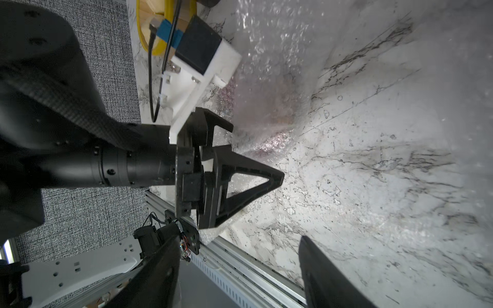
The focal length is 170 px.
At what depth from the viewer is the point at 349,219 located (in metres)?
0.218

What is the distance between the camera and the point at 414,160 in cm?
17.2

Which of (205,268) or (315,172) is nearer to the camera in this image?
(315,172)

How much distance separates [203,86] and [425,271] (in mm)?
275

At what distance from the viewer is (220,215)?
0.481 feet

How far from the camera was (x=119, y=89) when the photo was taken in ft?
2.214

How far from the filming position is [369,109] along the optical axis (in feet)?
0.631

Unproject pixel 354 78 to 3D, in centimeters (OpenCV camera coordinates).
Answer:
(13.2, -7.6, 19.9)

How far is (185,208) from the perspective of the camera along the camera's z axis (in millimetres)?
148

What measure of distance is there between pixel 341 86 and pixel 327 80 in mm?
20

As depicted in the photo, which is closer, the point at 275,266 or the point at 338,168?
the point at 338,168

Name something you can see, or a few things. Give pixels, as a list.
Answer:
- bubble wrap (266, 67)

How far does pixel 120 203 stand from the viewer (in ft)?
2.322

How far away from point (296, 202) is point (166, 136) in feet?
0.675

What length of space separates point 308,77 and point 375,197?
0.161m

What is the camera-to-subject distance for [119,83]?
67.5 cm

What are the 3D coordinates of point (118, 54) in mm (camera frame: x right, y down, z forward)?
(-470, -341, 666)

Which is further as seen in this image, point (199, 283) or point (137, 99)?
point (137, 99)
